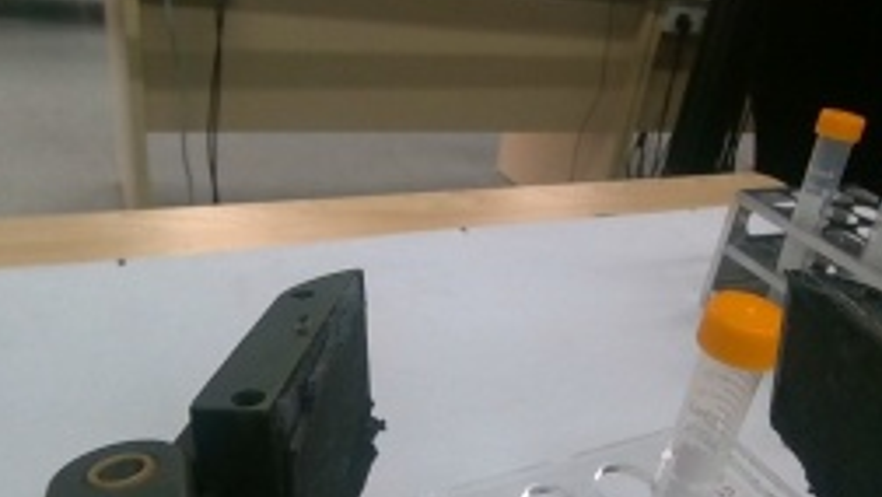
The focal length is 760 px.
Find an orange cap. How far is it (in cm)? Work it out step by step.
Position in the image: (740, 316)
Endpoints: (732, 366), (747, 294)
Size in the image = √((747 - 732)² + (366 - 294)²) = 74 px
Physical size ≈ 1.9 cm
Depth = focal length × physical size / size in the image = 760 × 1.9 / 74 = 19.5 cm
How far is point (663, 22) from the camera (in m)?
1.79
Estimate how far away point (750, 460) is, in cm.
21.5
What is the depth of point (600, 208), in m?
0.61
